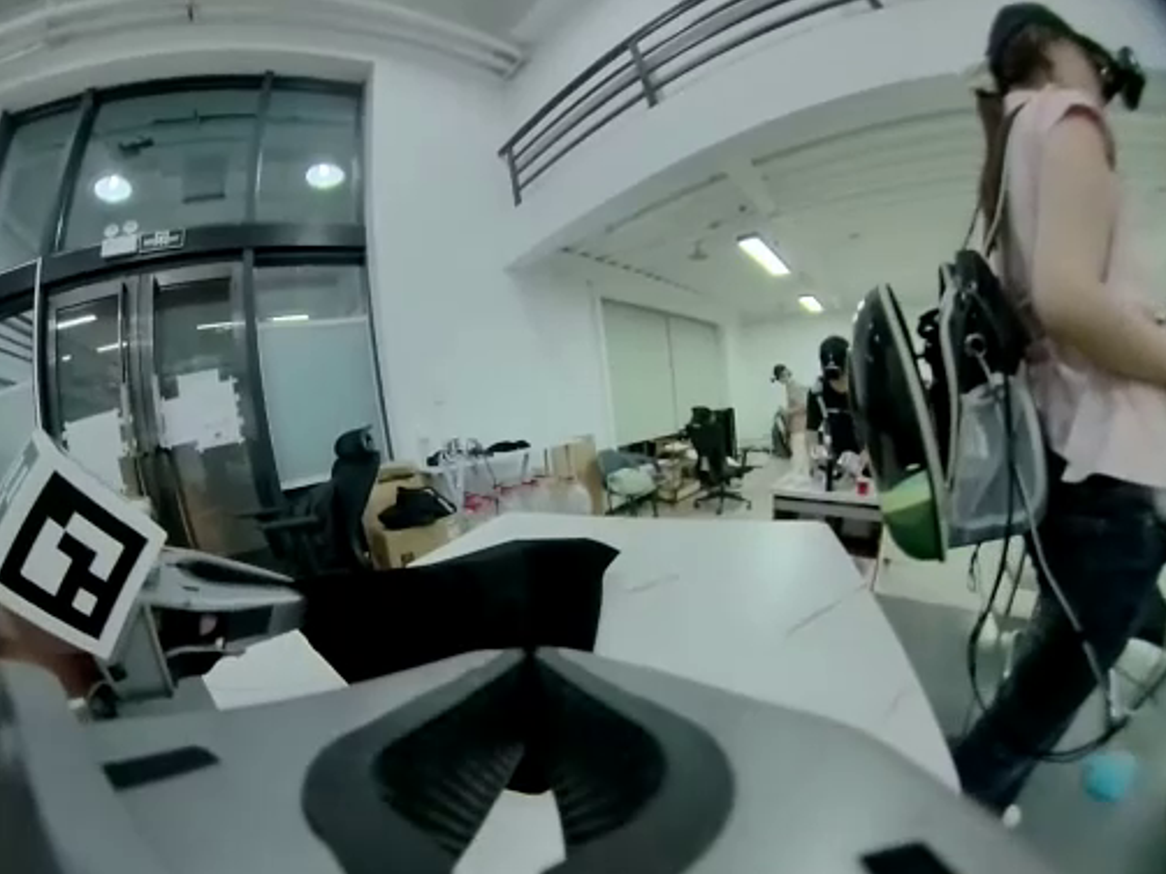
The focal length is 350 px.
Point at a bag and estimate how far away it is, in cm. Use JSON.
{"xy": [420, 506], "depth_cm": 194.7}
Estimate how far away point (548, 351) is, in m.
3.248
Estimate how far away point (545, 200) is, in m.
2.328
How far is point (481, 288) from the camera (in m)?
2.769
